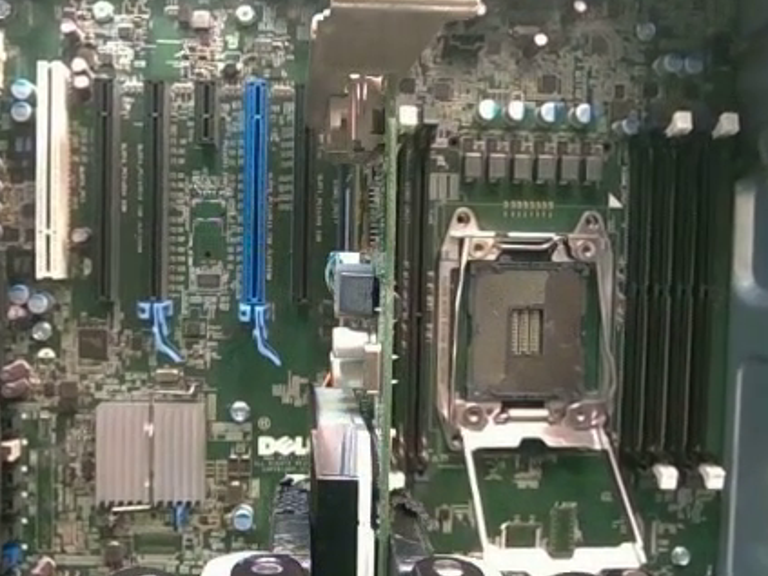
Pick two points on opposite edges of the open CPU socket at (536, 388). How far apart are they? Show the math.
Actual span ~ 7.9 cm
Edges: (436, 399), (616, 380)
Span in the image = sqrt((616 - 436)**2 + (399 - 380)**2) = 181 px
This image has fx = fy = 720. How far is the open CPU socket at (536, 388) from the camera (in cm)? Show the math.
Depth = focal length * actual span / span in the image = 720 * 7.9 / 181 = 31.4 cm
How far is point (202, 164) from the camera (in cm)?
29.7
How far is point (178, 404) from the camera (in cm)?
29.8
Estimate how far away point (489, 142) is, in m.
0.301
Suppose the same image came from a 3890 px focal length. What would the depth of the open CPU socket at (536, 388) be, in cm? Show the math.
Depth = focal length * actual span / span in the image = 3890 * 7.9 / 181 = 169.8 cm
